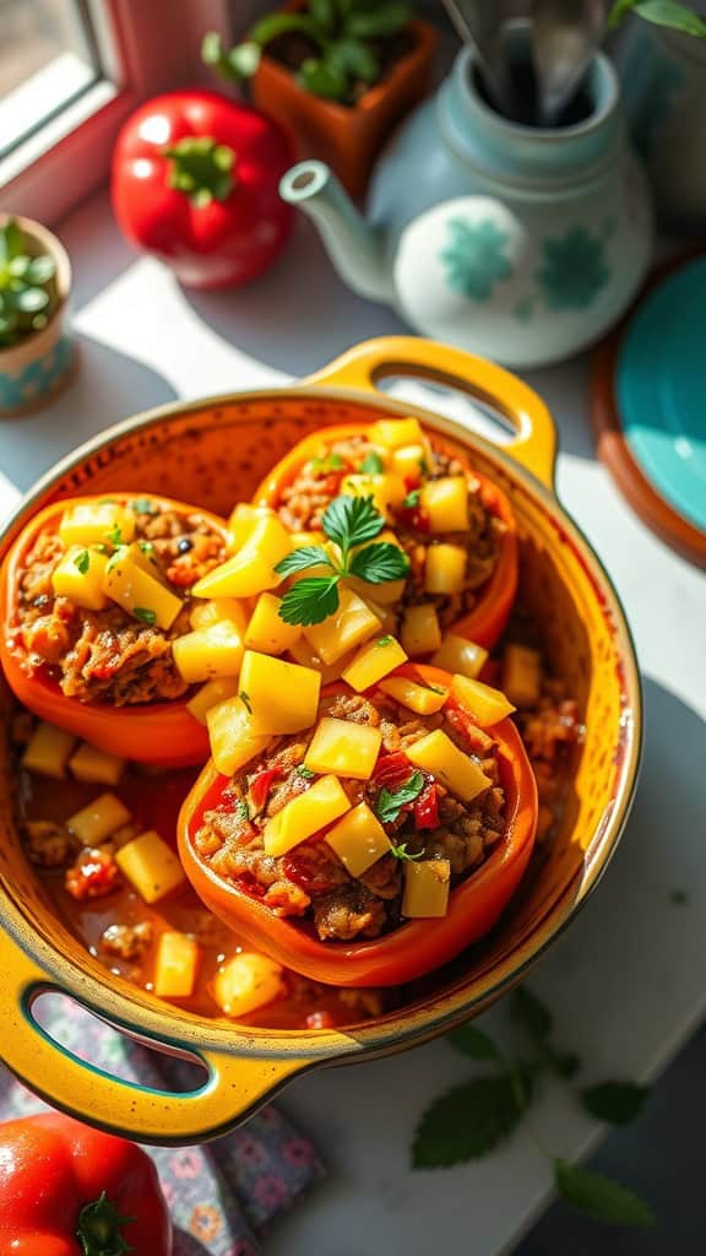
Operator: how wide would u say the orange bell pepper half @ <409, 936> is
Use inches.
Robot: About 3.4 in, judging by the image.
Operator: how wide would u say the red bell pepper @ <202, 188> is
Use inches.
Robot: About 2.9 in, judging by the image.
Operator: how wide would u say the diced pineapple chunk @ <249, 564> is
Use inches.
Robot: About 0.6 in, judging by the image.
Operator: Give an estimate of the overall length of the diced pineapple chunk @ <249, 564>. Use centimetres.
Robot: Around 3.4 cm, longest side.
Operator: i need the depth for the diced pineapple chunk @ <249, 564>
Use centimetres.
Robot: Maybe 56.9 cm.
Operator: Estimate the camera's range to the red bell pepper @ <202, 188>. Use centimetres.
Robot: Close to 70.8 cm.
